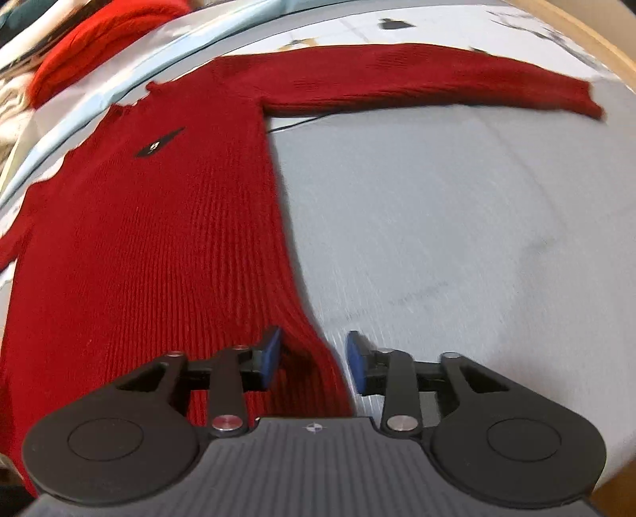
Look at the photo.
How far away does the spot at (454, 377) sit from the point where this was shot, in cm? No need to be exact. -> Roughly 7 centimetres.
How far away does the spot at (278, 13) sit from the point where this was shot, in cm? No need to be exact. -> Roughly 46 centimetres.
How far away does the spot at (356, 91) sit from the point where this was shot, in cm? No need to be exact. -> Roughly 25 centimetres.
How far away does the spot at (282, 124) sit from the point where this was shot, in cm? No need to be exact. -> Roughly 27 centimetres.
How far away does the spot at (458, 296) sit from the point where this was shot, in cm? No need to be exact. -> Roughly 16 centimetres.
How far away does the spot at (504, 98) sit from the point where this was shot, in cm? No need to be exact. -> Roughly 21 centimetres.
